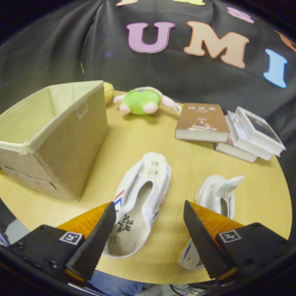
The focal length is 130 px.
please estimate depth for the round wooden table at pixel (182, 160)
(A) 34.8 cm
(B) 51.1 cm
A
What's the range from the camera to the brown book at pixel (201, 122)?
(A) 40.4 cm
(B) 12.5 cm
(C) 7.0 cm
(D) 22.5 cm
A
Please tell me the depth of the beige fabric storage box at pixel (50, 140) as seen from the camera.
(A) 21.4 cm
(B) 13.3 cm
B
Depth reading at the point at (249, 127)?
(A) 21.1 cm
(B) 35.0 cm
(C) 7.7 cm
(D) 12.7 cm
B
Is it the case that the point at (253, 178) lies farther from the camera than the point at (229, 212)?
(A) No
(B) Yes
B
